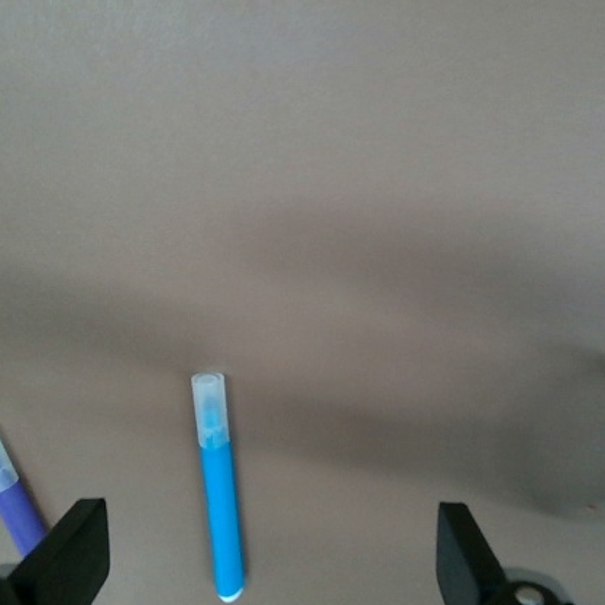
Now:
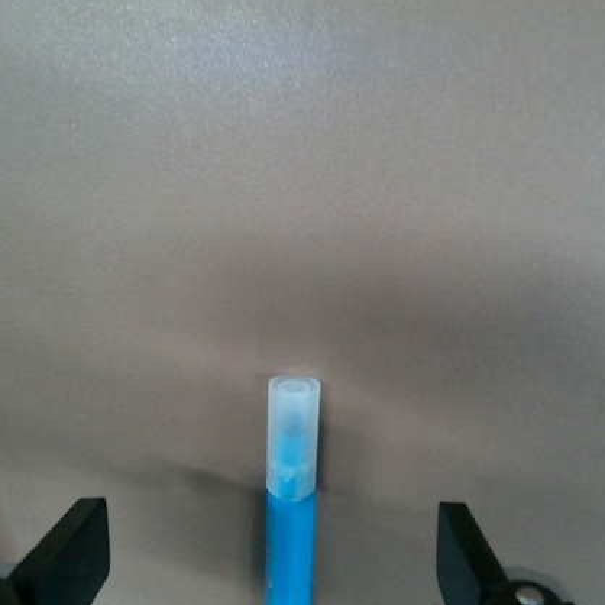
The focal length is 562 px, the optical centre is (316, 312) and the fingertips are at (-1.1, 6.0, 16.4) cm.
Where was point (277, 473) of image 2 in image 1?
[202, 432]
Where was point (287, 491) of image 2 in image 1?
[209, 443]
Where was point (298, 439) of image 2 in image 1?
[212, 410]
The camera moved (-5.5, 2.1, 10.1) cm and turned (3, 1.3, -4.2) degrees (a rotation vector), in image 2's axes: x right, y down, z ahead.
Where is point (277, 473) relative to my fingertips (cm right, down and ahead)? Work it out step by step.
In image 1: (202, 432)
Lens distortion: small
Without the rotation = (202, 432) rotated by (-3, -1.3, 4.2) degrees = (177, 454)
Shift in x = 177 - 277 = -100 px
Pixels from centre = 177 - 316 = -139 px
Depth = (focal length · move right - pixels from centre · move ahead) / shift = (562 · (-5.5) - (-139) · 10.1) / (-100) = (-3091 - (-1403.9)) / (-100) = -1687.1 / (-100) = 16.9 cm
Right of the camera = (x - centre x) · depth / focal length = (277 - 316) · 16.9 / 562 = -1.2 cm
Down from the camera = (y - centre y) · depth / focal length = (473 - 312) · 16.9 / 562 = 4.8 cm
Offset = (right, down, depth) - fingertips = (-1.2, 4.8, 16.9) - (-1.1, 6.0, 16.4) = (-0.1, -1.2, 0.5) cm
Between the fingers? maybe
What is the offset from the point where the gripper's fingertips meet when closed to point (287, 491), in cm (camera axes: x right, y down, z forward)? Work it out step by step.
In image 1: (209, 443)
Lens distortion: small
Without the rotation = (209, 443) rotated by (-3, -1.3, 4.2) degrees = (184, 466)
Shift in x = 184 - 287 = -103 px
Pixels from centre = 184 - 316 = -132 px
Depth = (focal length · move right - pixels from centre · move ahead) / shift = (562 · (-5.5) - (-132) · 10.1) / (-103) = (-3091 - (-1333.2)) / (-103) = -1757.8 / (-103) = 17.1 cm
Right of the camera = (x - centre x) · depth / focal length = (287 - 316) · 17.1 / 562 = -0.9 cm
Down from the camera = (y - centre y) · depth / focal length = (491 - 312) · 17.1 / 562 = 5.4 cm
Offset = (right, down, depth) - fingertips = (-0.9, 5.4, 17.1) - (-1.1, 6.0, 16.4) = (0.2, -0.6, 0.7) cm
Between the fingers? maybe
